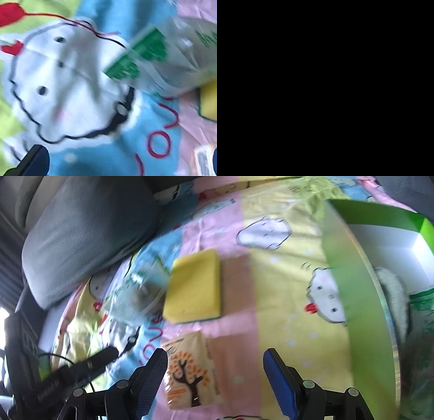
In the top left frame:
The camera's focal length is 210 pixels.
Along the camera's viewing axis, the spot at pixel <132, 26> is 19.2 centimeters out.
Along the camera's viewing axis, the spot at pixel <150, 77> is 14.0 centimeters out.
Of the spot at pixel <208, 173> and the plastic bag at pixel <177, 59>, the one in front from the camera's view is the plastic bag at pixel <177, 59>.
